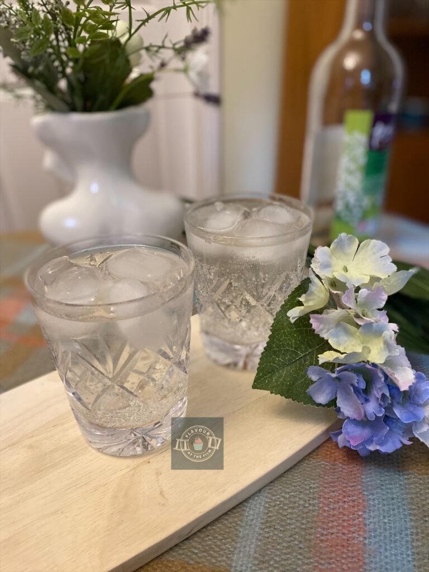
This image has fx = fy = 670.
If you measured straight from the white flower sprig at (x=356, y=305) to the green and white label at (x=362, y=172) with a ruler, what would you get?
~36.3 centimetres
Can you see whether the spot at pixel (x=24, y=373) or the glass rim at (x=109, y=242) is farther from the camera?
The spot at pixel (x=24, y=373) is further.
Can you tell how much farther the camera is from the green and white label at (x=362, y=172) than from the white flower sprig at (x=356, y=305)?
Depth difference is 33.3 centimetres.
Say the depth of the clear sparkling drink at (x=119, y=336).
Roughly 31.2 centimetres from the viewpoint.
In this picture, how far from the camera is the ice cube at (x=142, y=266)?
34.4 centimetres from the camera.
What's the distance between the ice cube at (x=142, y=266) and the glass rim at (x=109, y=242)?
Straight line: 3.1 centimetres.
